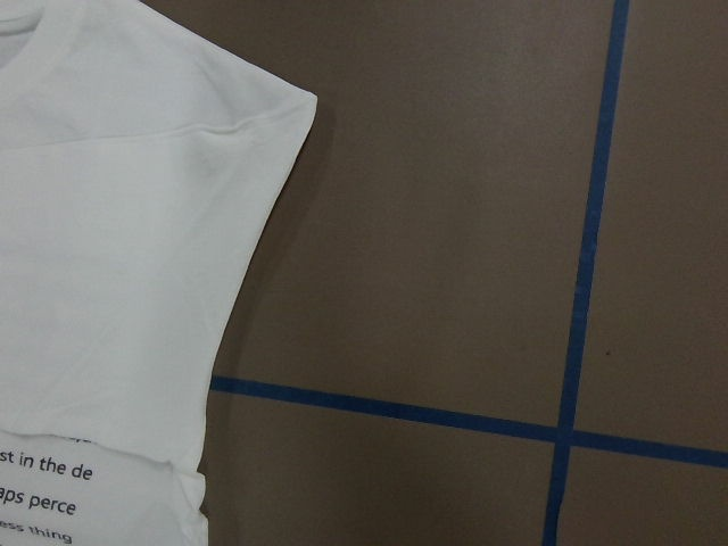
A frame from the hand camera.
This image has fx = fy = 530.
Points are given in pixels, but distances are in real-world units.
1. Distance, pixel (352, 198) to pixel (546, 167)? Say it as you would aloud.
thirteen centimetres
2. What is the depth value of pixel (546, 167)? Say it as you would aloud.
thirty-five centimetres
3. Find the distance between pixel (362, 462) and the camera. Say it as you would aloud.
thirty-four centimetres
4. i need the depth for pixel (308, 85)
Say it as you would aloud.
thirty-six centimetres
